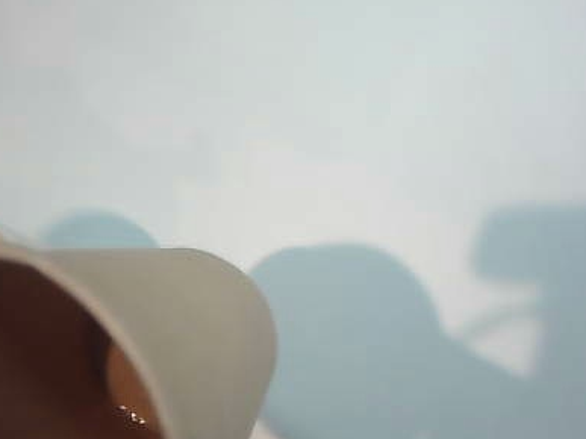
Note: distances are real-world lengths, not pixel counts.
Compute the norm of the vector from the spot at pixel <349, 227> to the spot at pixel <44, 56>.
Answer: It's about 15.6 centimeters.
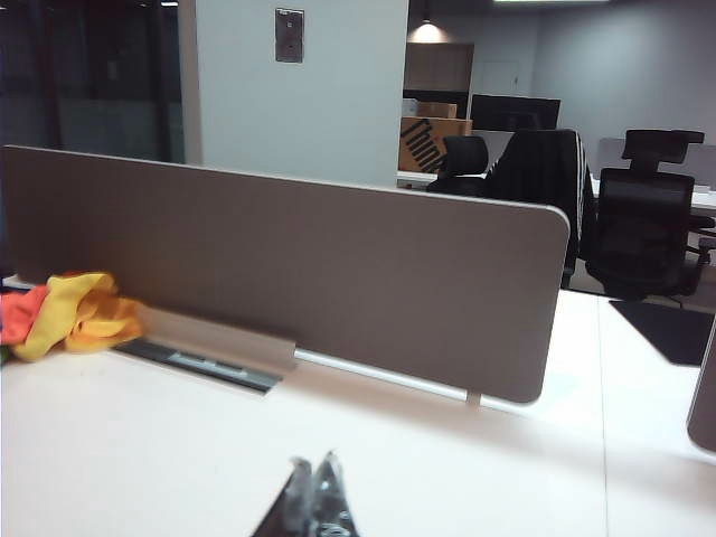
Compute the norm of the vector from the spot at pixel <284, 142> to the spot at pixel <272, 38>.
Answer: It's about 47.3 centimeters.
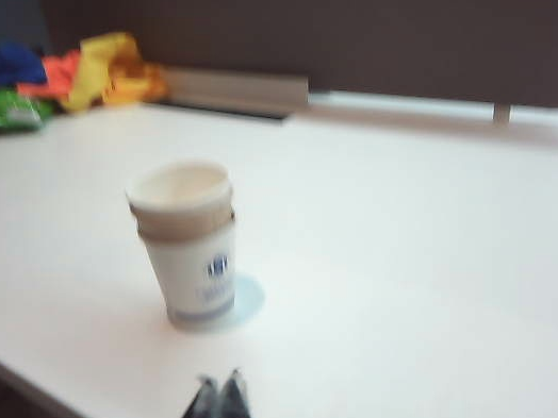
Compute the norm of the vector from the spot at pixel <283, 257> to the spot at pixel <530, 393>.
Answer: It's about 22.5 centimeters.
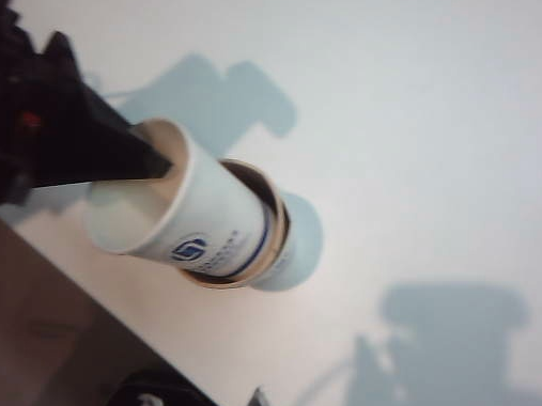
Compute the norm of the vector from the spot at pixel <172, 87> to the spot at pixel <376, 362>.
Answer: It's about 29.0 centimeters.
